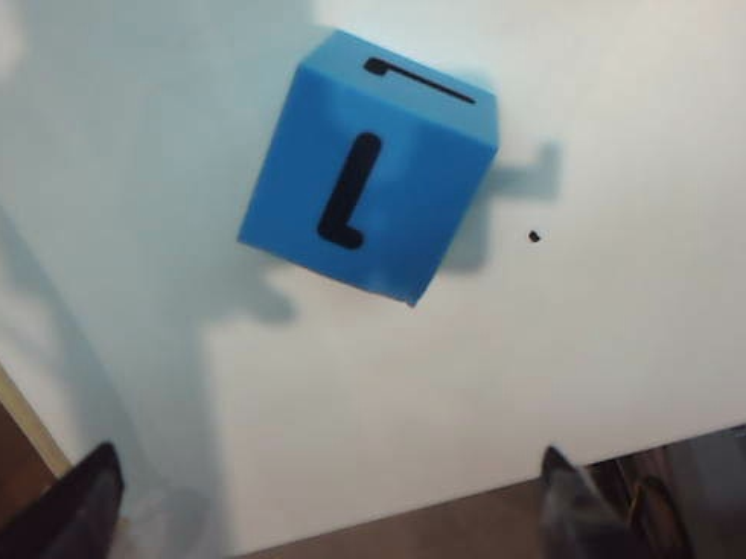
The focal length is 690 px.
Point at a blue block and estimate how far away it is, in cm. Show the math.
Location: (385, 143)
Opposite edges: (276, 130), (467, 206)
Apparent size = √((467 − 276)² + (206 − 130)²) = 206 px
Actual size ≈ 4.7 cm
Depth = focal length × actual size ÷ apparent size = 690 × 4.7 ÷ 206 = 15.7 cm
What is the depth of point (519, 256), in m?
0.226
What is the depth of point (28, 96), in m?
0.223
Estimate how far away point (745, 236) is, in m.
0.215
